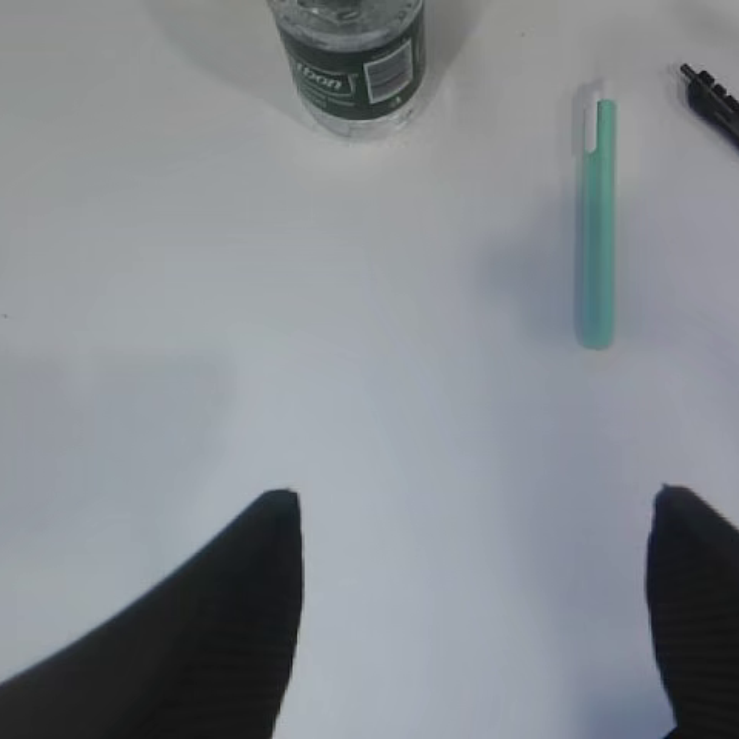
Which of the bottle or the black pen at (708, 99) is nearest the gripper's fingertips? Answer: the bottle
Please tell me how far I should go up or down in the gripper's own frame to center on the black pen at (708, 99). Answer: 2.0 inches up
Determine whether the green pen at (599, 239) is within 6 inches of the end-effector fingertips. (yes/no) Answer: no
